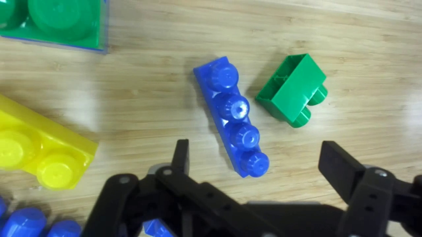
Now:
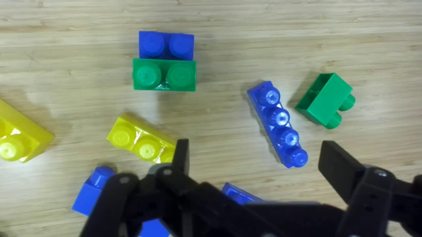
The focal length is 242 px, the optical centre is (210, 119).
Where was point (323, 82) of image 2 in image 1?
[292, 66]
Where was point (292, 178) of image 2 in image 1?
[246, 189]
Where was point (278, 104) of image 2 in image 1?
[235, 90]
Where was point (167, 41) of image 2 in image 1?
out of view
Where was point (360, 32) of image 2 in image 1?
[335, 9]
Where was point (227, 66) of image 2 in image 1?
[165, 29]
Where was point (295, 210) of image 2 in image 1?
on the gripper
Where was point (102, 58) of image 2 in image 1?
out of view
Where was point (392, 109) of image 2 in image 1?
[361, 107]
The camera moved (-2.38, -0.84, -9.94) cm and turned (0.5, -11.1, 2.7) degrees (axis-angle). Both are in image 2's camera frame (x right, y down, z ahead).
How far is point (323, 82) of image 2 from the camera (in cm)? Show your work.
Same point in image 1: (292, 66)
Lens distortion: small
With the camera's turn undone = (292, 66) rotated by (-0.5, 11.1, -2.7) degrees = (346, 58)
Disparity in y = 58 - 82 = -24 px
Pixels from centre = 58 - 119 = -61 px
Depth = (focal length · move down - pixels from centre · move ahead) / disparity = (242 · (-0.84) - (-61) · (-9.94)) / (-24) = (-203.28 - 606.34) / (-24) = -809.62 / (-24) = 33.7 cm
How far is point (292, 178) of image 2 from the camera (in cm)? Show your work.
Same point in image 1: (246, 189)
Lens distortion: small
With the camera's turn undone = (246, 189) rotated by (-0.5, 11.1, -2.7) degrees = (300, 192)
Disparity in y = 192 - 178 = 14 px
Pixels from centre = 192 - 119 = 73 px
Depth = (focal length · move down - pixels from centre · move ahead) / disparity = (242 · (-0.84) - 73 · (-9.94)) / 14 = (-203.28 - (-725.62)) / 14 = 522.34 / 14 = 37.3 cm
